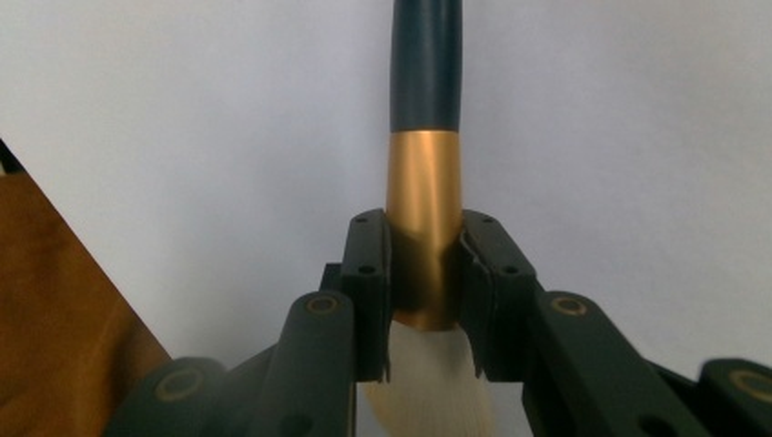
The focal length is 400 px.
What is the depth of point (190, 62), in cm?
13.8
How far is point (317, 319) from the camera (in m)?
0.062
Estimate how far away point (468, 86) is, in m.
0.125
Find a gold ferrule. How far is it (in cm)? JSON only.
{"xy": [425, 217], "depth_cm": 7.9}
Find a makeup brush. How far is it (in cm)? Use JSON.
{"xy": [432, 399], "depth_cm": 8.0}
